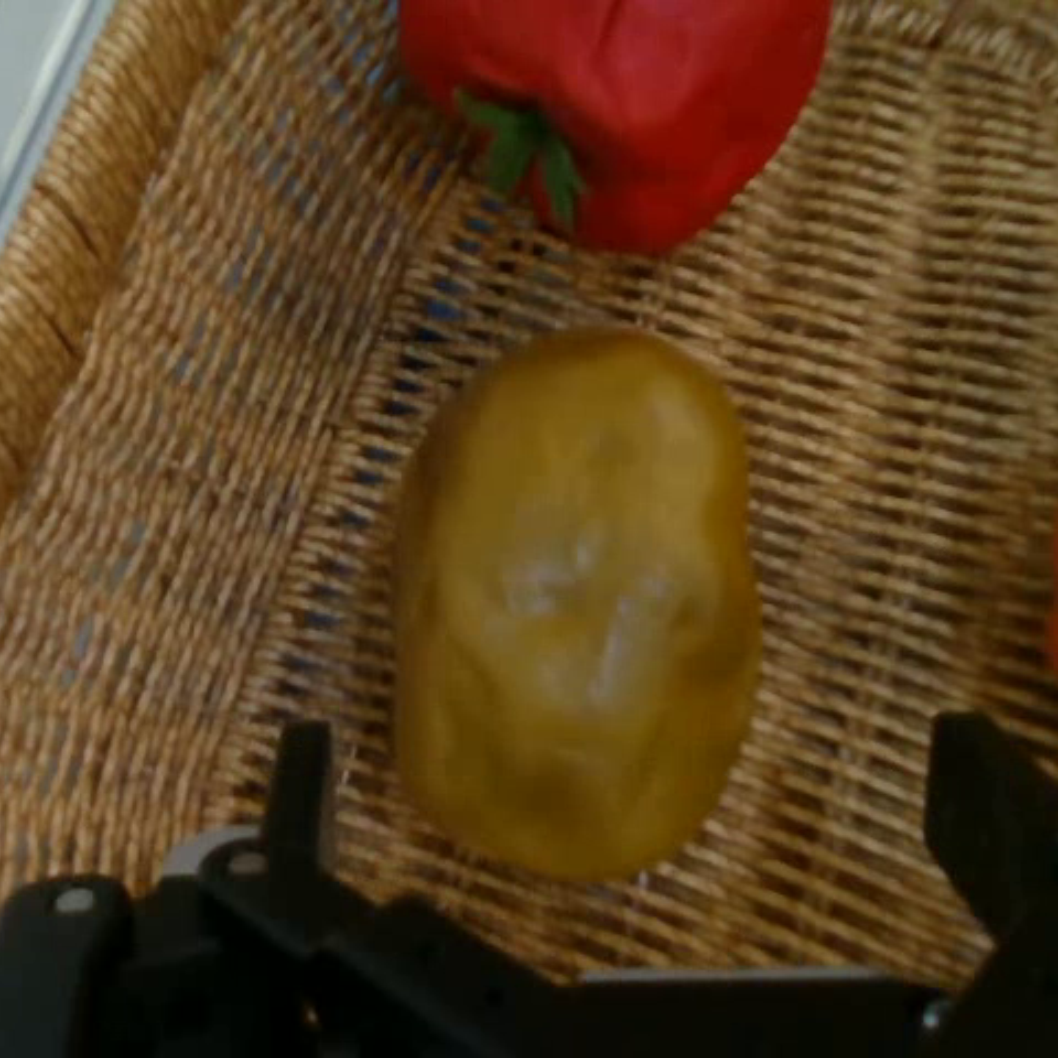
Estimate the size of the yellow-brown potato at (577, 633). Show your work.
Real size ≈ 8.9 cm
Opposite edges: (577, 331), (577, 876)
Apparent size = 876 − 331 = 545 px
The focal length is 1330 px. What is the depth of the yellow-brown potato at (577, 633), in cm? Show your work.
Distance = focal length × real size / apparent size = 1330 × 8.9 / 545 = 21.7 cm
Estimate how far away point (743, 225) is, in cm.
27.7
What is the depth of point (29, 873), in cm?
23.3
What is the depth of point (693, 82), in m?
0.23
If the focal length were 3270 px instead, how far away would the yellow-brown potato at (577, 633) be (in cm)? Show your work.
Distance = focal length × real size / apparent size = 3270 × 8.9 / 545 = 53.4 cm
